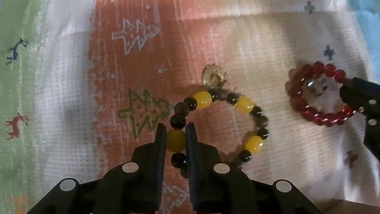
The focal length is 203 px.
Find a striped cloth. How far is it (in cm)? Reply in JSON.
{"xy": [39, 35], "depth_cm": 17.4}
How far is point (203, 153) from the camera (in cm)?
9.1
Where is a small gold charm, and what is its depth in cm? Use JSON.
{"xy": [214, 75], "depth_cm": 16.2}
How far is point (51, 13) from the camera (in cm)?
18.1
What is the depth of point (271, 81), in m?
0.160
